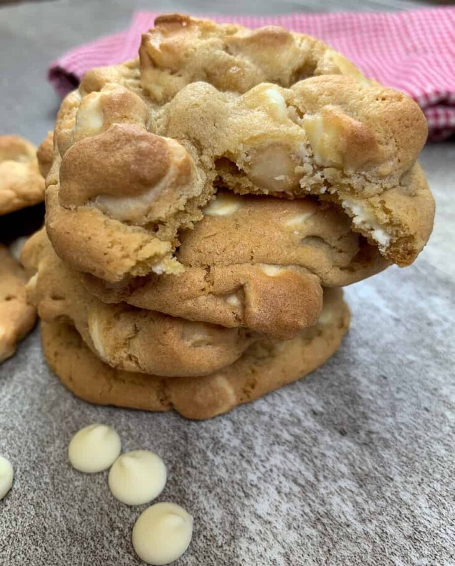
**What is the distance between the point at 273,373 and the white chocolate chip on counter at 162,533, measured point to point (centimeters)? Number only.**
5.1

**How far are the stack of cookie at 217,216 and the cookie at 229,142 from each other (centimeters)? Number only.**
2.0

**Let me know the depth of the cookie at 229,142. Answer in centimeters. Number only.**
17.5

